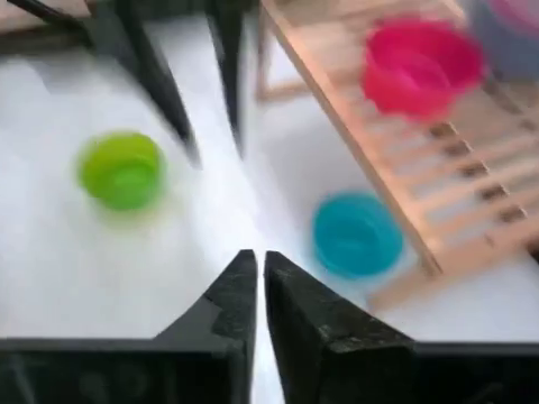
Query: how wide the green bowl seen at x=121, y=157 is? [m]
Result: 0.126
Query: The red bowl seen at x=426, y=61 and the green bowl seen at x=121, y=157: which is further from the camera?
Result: green bowl
